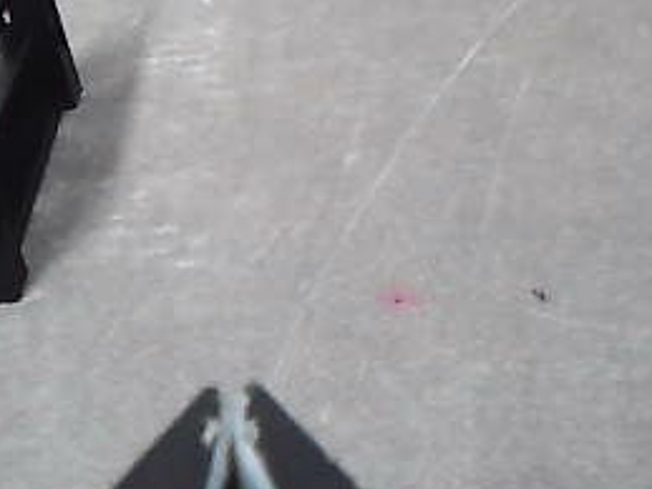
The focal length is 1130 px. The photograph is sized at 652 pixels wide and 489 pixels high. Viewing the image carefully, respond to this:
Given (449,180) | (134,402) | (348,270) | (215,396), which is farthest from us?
(449,180)

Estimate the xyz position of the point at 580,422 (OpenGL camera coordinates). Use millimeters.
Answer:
(58, -41, -270)

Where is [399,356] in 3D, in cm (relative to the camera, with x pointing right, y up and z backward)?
(1.9, -2.9, -29.4)

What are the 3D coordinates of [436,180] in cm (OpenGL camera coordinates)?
(3.4, 2.0, -34.9)

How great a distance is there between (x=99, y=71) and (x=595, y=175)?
195 millimetres

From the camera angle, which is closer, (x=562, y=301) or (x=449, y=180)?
(x=562, y=301)

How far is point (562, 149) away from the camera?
1.153ft

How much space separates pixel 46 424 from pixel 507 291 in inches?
4.96

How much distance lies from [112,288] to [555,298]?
0.125 metres

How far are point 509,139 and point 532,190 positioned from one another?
0.027m

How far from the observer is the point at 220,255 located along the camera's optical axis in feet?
1.099

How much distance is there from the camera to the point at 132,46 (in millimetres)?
442

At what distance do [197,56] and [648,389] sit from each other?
22.4cm

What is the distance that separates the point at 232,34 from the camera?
43.9 centimetres

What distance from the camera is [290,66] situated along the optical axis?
412 mm

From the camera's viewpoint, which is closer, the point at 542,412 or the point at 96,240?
the point at 542,412

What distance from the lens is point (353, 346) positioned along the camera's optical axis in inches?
11.77

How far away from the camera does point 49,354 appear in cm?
31.1

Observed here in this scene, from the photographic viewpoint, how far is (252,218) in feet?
1.139

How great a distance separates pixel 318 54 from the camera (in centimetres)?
41.8

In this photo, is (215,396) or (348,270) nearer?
(215,396)

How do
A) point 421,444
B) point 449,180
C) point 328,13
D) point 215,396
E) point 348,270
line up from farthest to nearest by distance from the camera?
point 328,13
point 449,180
point 348,270
point 421,444
point 215,396

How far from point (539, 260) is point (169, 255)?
4.23 inches
